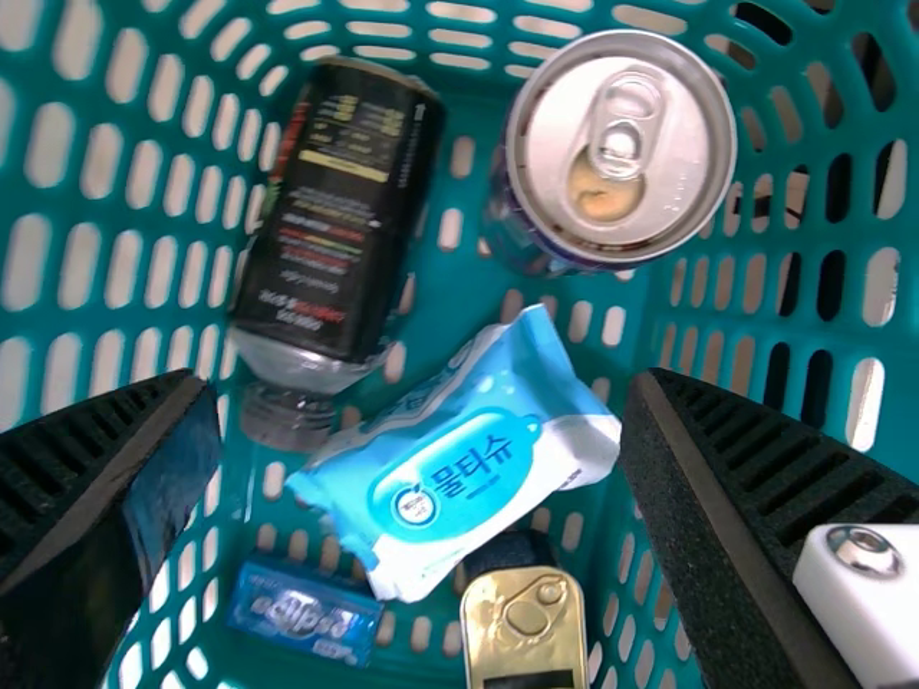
Scanning the photo bottom row first and moving up, which gets encountered later, the can @ <618, 151> or the blue packet @ <428, 480>?
Answer:
the can
Suppose someone rolled the blue packet @ <428, 480> directly at the can @ <618, 151>. Would it head toward the right or left of the photo?
Answer:
right
If you numbered the can @ <618, 151> and the blue packet @ <428, 480> from right to left, which would get number 1: the can @ <618, 151> or the blue packet @ <428, 480>?
Answer:
the can
